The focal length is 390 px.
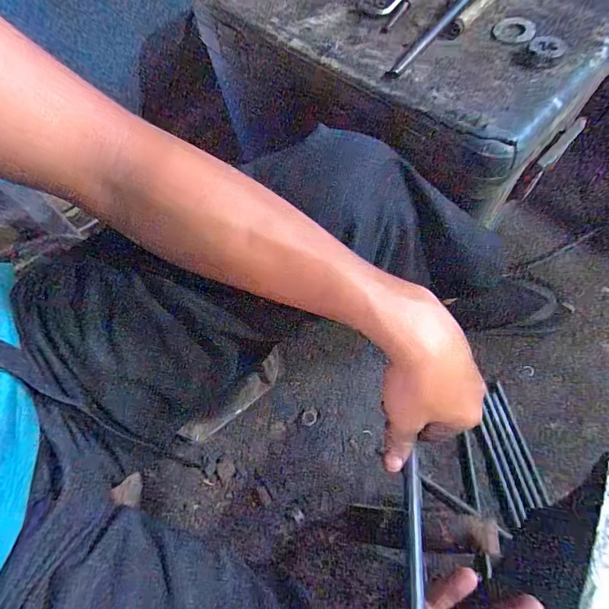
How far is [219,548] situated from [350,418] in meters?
0.267

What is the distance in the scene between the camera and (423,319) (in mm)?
243

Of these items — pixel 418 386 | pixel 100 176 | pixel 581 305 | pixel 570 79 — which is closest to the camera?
pixel 100 176

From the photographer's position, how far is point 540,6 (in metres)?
0.434

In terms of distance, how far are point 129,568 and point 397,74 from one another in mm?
701

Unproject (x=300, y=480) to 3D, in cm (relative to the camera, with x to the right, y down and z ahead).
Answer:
(-0.7, 27.6, 61.1)

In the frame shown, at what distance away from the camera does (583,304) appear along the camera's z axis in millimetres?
678

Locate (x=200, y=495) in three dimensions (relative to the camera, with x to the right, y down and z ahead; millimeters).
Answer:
(-160, 293, 596)

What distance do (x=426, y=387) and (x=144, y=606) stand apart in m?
0.504

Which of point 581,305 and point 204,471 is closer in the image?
point 204,471

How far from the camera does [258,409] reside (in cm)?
65.5

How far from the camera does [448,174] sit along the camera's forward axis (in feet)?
1.405

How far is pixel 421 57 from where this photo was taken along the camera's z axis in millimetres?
420

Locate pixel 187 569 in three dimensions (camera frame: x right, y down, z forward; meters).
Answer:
(-0.161, 0.366, 0.537)

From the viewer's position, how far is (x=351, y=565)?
54.1 cm

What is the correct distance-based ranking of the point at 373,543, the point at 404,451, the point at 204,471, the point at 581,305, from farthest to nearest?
1. the point at 581,305
2. the point at 204,471
3. the point at 373,543
4. the point at 404,451

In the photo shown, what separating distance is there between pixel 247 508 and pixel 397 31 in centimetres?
67.0

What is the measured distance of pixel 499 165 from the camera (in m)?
0.386

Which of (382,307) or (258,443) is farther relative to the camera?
(258,443)

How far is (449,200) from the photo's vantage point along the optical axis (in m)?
0.449

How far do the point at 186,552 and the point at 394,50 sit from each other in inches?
27.37

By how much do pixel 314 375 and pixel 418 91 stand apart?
441 mm

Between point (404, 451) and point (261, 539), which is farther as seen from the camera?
point (261, 539)
